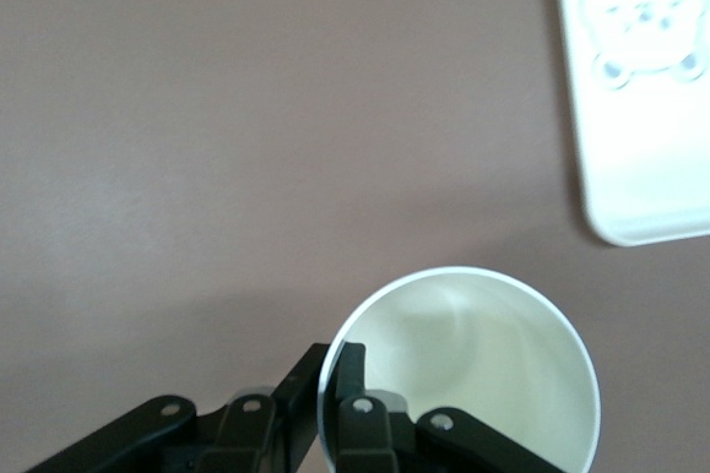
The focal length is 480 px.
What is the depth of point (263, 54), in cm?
33.6
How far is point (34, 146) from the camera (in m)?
0.324
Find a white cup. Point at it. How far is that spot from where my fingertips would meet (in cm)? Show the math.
Where the fingertips would meet: pixel (330, 387), depth ≈ 16.4 cm
White cup: pixel (470, 340), depth ≈ 20.2 cm
Forward = object depth − fingertip depth = 20.2 − 16.4 = 3.8 cm
Right of the fingertips ≈ 5.7 cm
Down from the fingertips ≈ -0.6 cm
Distance = √(forward² + right² + down²) = √(3.8² + 5.7² + (-0.6)²) = 6.9 cm
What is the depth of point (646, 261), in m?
0.362
